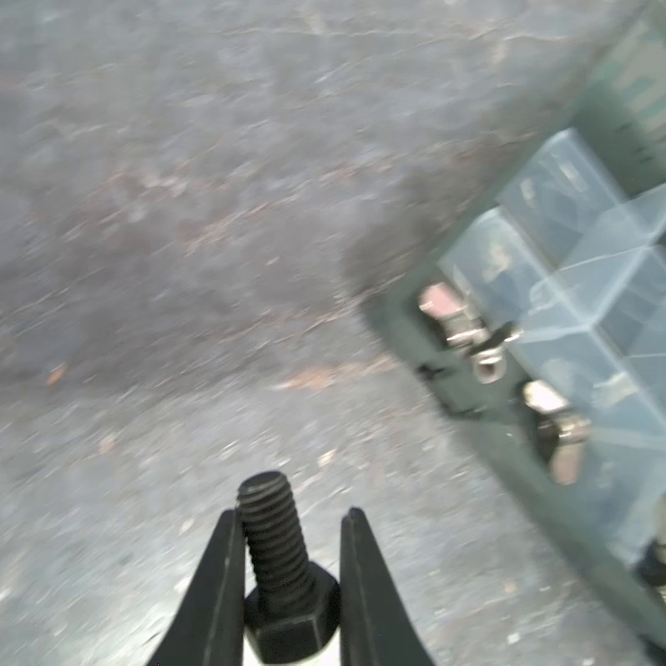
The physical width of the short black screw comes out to 12 millimeters.
